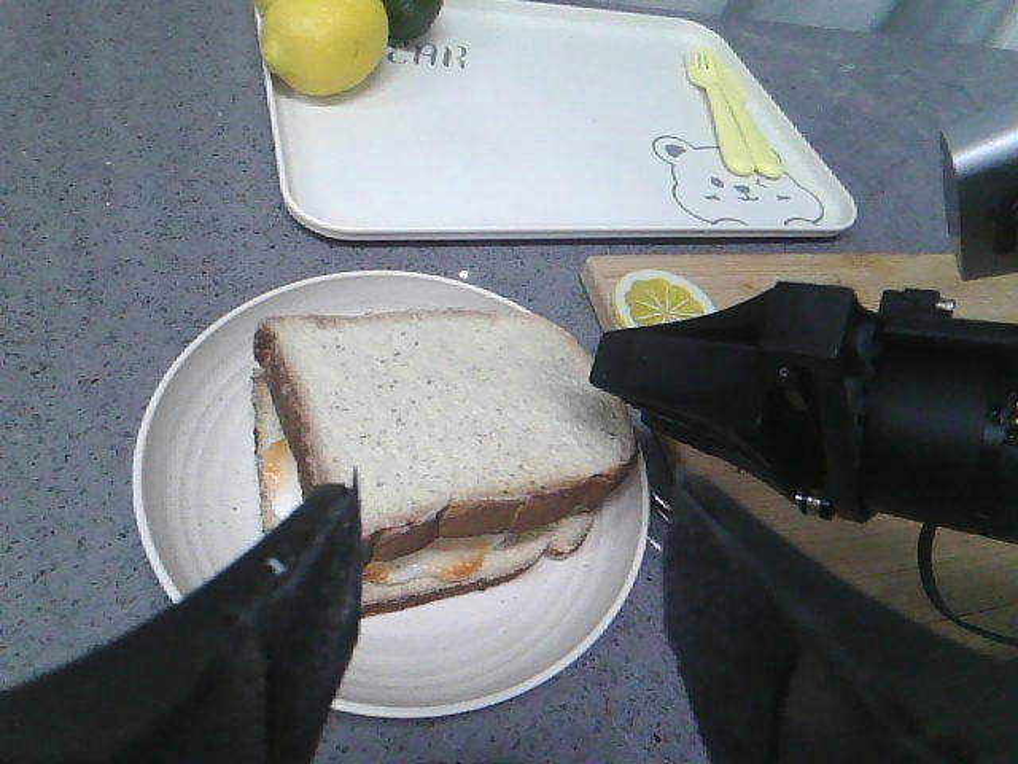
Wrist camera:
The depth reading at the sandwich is 290 millimeters.
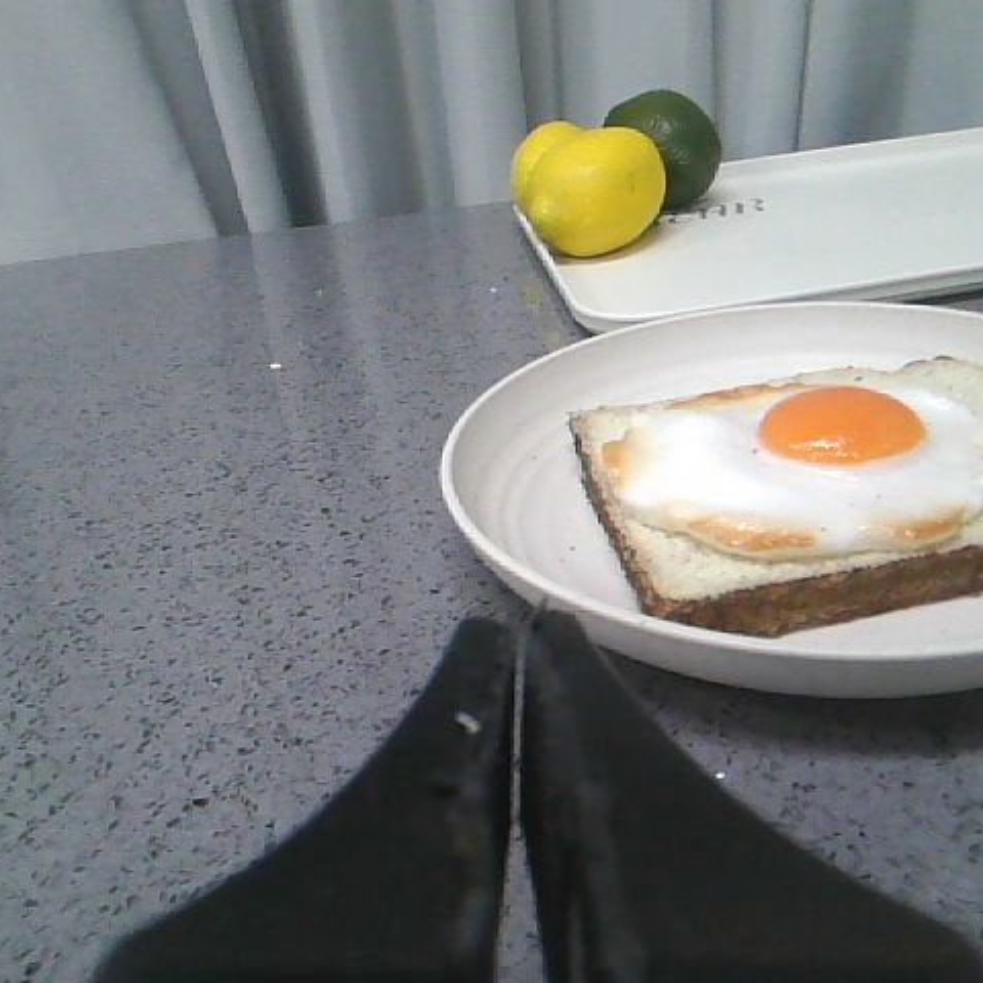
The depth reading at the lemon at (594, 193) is 499 millimeters.
